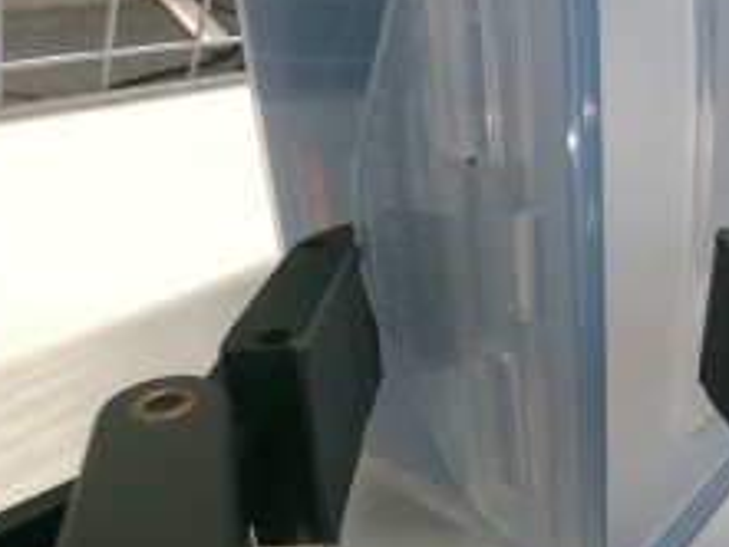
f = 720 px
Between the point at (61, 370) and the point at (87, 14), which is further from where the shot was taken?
The point at (87, 14)

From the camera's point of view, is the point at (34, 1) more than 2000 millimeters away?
No

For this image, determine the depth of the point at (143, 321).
395 millimeters

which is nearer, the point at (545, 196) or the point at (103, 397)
The point at (545, 196)

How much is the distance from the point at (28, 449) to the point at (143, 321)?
86 millimeters

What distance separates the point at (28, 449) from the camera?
333 millimeters

